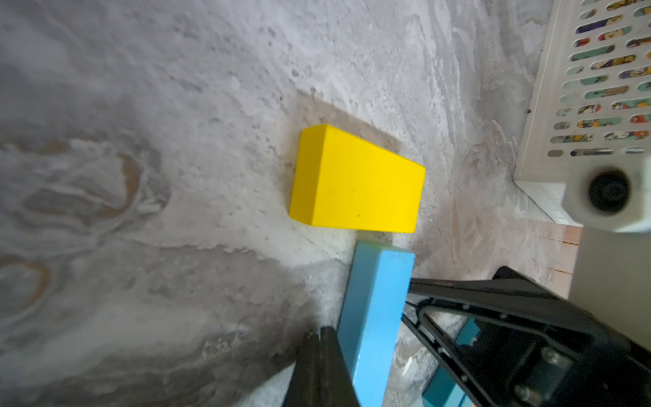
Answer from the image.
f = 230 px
pixel x=528, y=29 camera distance - 0.193 metres
depth reading for pixel x=222, y=104 - 0.064 metres
farther object (pixel x=340, y=71 | pixel x=59, y=162) - pixel x=340, y=71
nearer item, pixel x=58, y=92 vs pixel x=284, y=276 - pixel x=58, y=92
pixel x=162, y=363 z distance from camera - 0.064 metres
pixel x=340, y=71–pixel x=222, y=104 distance - 0.047 metres
